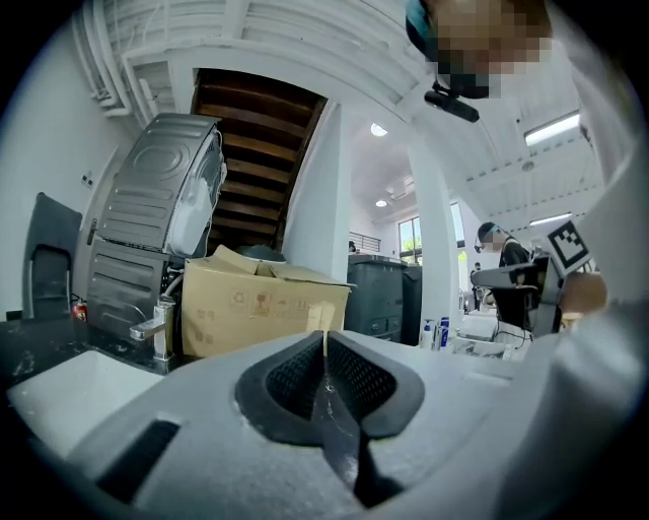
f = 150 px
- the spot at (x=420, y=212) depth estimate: 4.0 feet
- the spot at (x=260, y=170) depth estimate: 5.1 feet
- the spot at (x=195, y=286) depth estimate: 1.1 feet
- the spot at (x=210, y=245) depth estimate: 6.7 feet
